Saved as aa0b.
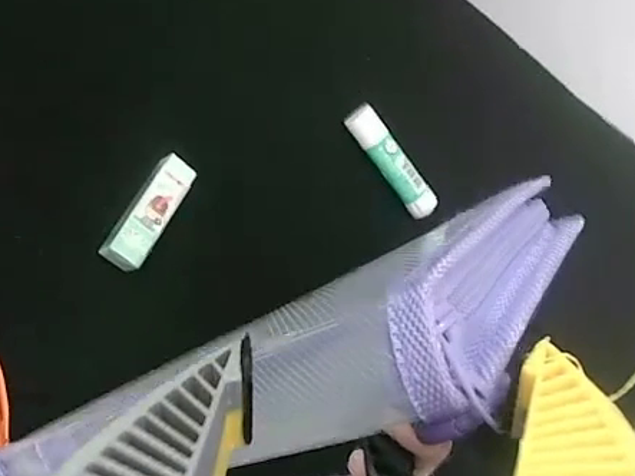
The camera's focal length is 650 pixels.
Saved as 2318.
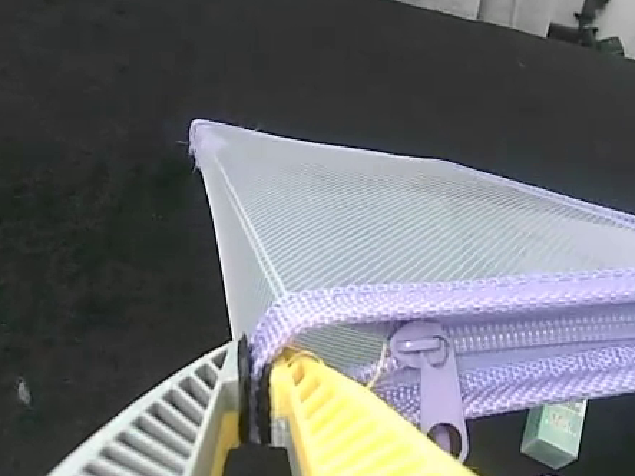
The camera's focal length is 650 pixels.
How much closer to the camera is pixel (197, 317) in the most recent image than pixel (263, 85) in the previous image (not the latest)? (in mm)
168 mm
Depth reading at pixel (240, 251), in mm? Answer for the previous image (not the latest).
approx. 378 mm
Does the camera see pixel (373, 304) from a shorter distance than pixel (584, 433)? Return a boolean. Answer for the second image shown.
true
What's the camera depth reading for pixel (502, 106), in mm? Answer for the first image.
approx. 584 mm
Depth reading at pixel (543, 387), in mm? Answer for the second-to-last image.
approx. 111 mm
